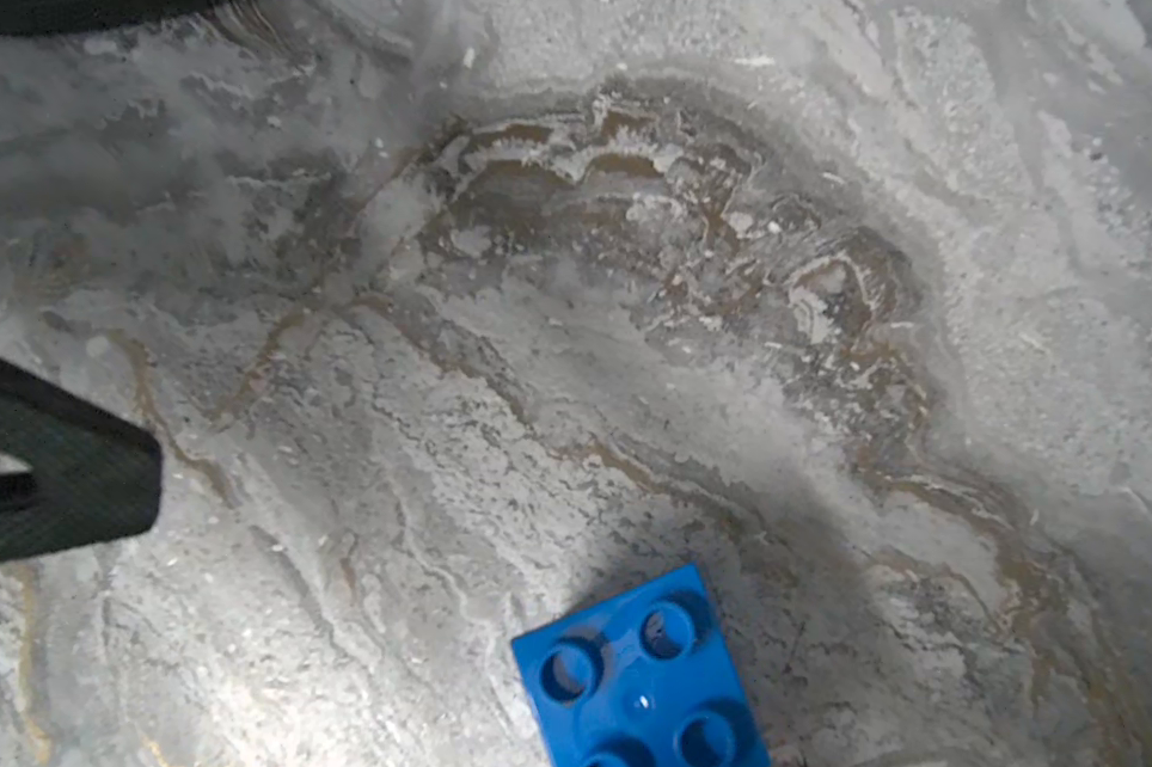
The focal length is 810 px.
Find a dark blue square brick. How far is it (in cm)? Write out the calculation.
Pixel: (627, 672)
Opposite edges: (544, 741), (734, 667)
Size in pixels = √((734 - 544)² + (741 - 667)²) = 204 px
Actual size ≈ 3.1 cm
Depth = focal length · actual size / size in pixels = 810 · 3.1 / 204 = 12.3 cm
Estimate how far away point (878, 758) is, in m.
0.157
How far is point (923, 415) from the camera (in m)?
0.160
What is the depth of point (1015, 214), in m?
0.161
